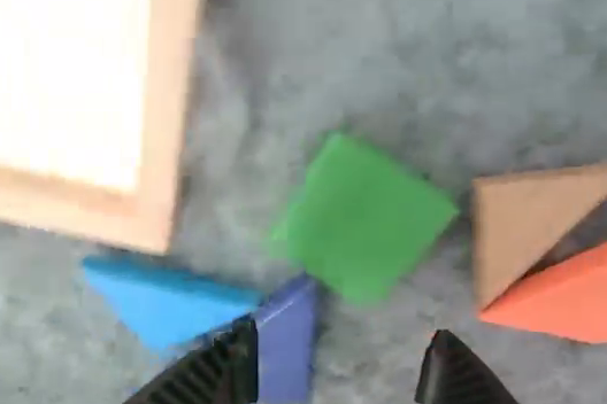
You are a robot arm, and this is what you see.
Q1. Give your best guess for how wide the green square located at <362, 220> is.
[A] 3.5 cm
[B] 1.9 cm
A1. A

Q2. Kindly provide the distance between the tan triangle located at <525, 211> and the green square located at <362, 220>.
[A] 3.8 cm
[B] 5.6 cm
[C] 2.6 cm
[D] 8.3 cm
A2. A

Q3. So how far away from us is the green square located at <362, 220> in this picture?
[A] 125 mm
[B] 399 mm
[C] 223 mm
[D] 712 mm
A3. A

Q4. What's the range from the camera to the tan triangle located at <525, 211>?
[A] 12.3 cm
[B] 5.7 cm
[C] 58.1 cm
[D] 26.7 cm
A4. A

